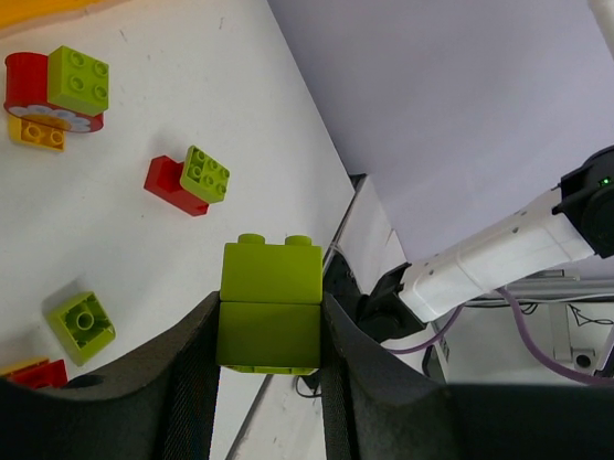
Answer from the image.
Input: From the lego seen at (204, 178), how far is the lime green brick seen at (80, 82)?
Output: 12.9cm
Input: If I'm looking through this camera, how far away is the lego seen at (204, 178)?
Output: 37.8cm
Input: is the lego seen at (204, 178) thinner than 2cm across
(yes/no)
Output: No
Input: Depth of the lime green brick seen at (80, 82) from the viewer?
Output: 27.2cm
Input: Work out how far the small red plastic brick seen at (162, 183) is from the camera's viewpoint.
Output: 38.9cm
